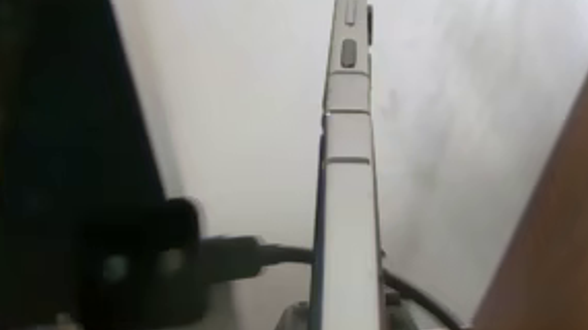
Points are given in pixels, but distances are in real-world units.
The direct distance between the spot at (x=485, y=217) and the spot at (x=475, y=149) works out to 5.4 in.
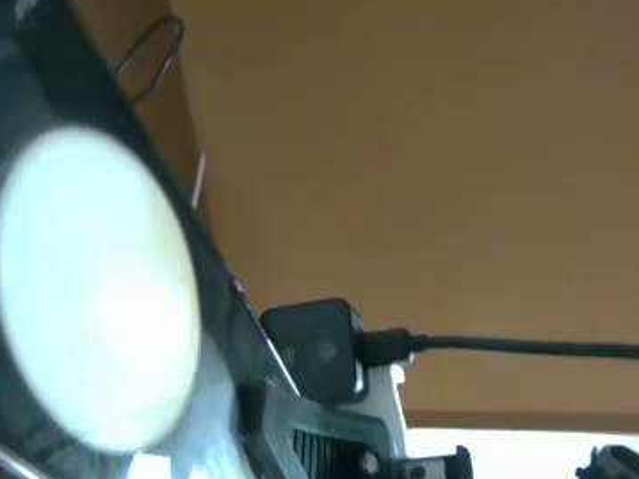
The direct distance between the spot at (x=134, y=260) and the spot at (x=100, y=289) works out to 0.5 in.
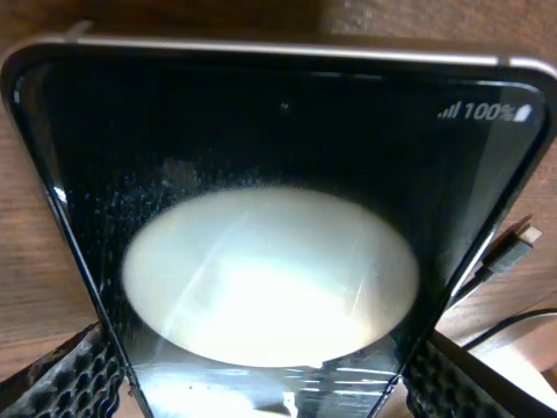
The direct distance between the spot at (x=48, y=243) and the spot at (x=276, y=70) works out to 2.4 in.
